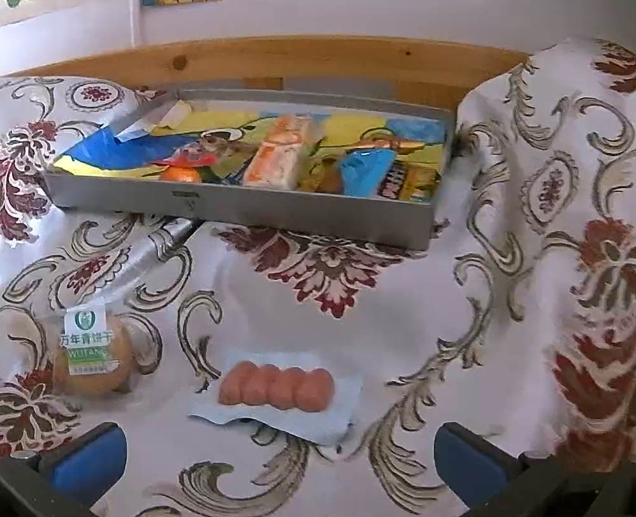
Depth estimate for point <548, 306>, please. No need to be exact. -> 0.24 m
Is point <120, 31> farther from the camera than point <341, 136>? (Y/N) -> Y
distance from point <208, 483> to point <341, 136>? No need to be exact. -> 0.40 m
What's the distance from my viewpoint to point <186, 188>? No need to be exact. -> 0.35 m
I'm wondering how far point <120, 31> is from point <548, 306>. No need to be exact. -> 0.67 m
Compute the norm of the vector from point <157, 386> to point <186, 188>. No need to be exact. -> 0.15 m
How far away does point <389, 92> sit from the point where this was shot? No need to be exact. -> 0.56 m
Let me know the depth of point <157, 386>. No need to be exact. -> 0.27 m
